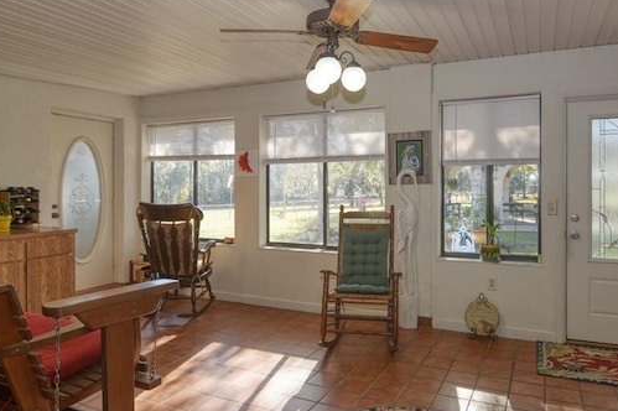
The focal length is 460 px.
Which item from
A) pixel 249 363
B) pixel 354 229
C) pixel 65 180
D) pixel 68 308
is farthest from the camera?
pixel 65 180

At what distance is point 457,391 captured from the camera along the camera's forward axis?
9.44 ft

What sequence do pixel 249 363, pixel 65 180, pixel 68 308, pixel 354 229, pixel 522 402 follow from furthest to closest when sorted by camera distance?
pixel 65 180
pixel 354 229
pixel 249 363
pixel 522 402
pixel 68 308

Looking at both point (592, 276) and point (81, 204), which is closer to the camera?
point (592, 276)

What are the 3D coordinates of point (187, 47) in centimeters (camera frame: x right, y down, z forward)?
(-97, -127, 369)

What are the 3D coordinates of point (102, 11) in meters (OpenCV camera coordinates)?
(-1.31, -1.23, 2.94)

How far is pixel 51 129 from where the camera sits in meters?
5.18

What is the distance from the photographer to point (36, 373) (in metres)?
1.80

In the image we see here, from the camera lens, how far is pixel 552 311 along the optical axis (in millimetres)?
3673

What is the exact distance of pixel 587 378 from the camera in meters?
2.97

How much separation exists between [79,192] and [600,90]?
5.45m

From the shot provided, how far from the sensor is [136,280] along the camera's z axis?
5765mm

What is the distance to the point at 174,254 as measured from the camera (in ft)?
14.9

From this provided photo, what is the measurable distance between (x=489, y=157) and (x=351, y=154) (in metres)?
1.35

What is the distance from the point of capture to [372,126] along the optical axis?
4.50m

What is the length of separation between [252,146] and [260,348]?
2.24 meters

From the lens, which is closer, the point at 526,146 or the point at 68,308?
the point at 68,308

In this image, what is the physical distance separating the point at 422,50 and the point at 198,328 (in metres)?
3.13

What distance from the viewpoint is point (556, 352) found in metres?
3.45

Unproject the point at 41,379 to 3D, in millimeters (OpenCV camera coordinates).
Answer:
(-993, 646, 1795)

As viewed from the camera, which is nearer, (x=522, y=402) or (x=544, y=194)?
(x=522, y=402)

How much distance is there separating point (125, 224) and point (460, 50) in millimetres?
4418

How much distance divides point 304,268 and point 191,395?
2.03m
